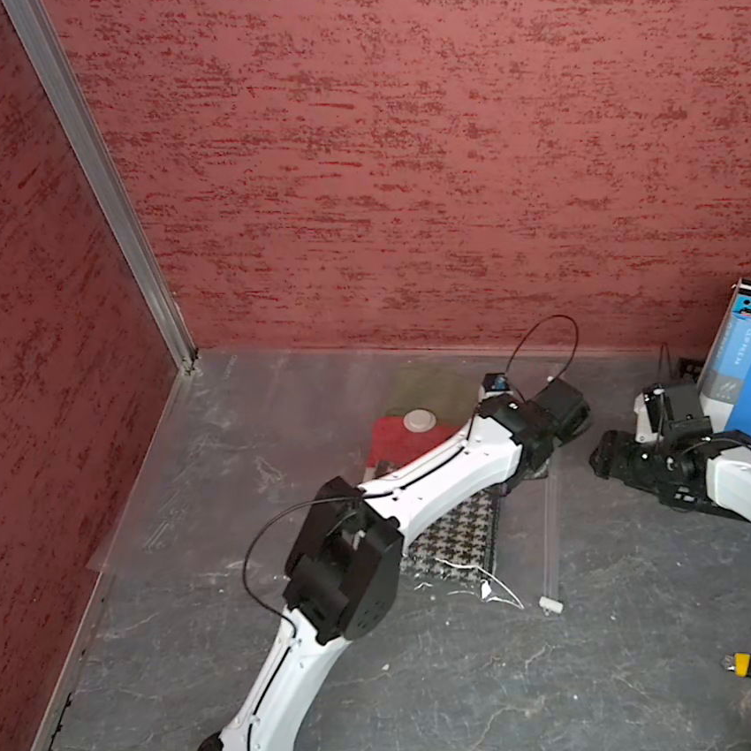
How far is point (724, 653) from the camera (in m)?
0.876
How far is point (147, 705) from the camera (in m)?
0.830
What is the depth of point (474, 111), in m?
0.895
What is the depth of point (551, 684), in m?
0.851
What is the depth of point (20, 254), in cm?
80.7
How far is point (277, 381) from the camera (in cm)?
119.1
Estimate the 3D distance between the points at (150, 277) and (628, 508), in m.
0.895
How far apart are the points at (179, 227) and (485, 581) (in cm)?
75.8
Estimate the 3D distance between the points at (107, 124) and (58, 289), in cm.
25.3
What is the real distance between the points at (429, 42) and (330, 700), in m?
0.864
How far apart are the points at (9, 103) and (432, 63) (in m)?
0.531
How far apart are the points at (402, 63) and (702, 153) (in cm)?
45.3
